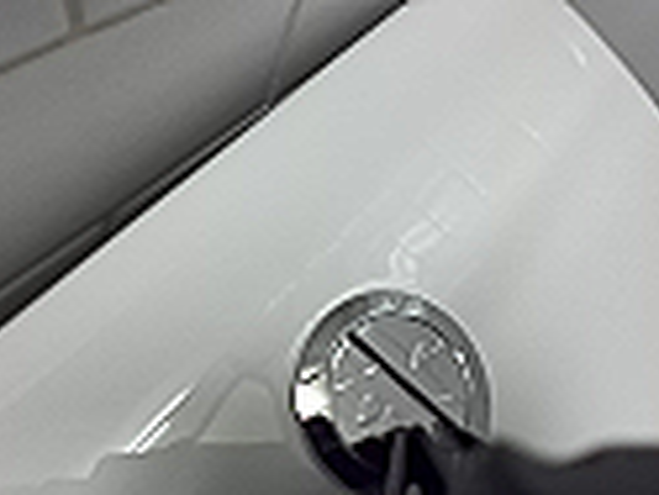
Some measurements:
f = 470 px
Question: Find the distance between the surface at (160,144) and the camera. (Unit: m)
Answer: 0.159

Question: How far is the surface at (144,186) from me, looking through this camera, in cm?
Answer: 16.9

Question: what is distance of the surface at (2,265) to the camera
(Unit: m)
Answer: 0.146

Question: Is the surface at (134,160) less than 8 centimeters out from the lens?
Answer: No

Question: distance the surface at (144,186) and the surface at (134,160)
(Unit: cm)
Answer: 1.7

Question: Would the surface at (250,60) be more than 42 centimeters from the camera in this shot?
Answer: No

